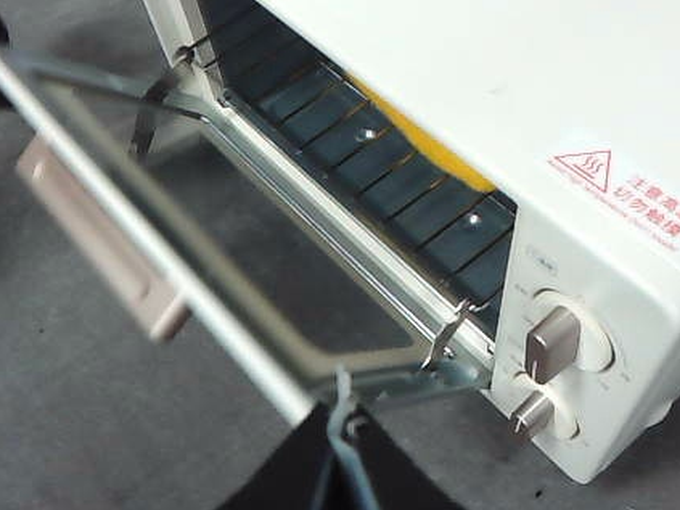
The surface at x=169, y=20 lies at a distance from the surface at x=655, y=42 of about 29 cm.
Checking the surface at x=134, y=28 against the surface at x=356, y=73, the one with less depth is the surface at x=356, y=73.
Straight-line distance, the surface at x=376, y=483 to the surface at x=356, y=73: 22 cm.
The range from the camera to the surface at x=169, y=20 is 45 cm.
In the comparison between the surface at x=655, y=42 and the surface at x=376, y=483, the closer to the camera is the surface at x=376, y=483.
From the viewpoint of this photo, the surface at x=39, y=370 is 45 cm away.
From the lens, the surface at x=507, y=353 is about 33 cm away.
